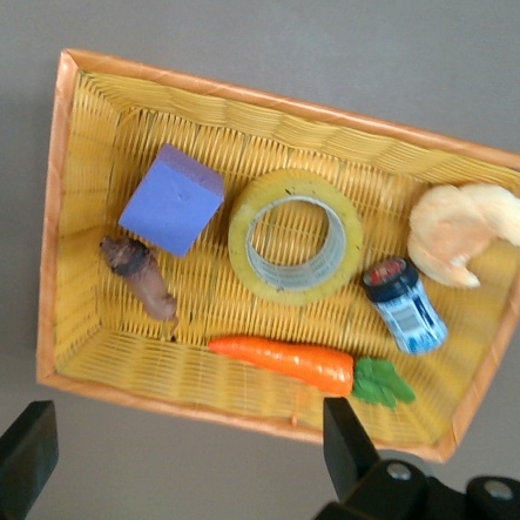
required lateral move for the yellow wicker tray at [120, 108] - left
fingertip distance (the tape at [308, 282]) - 24.8 centimetres
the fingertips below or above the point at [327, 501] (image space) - above
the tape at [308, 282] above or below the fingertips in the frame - above
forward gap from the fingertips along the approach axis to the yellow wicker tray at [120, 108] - 22.9 centimetres
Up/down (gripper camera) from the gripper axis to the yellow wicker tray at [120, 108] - up
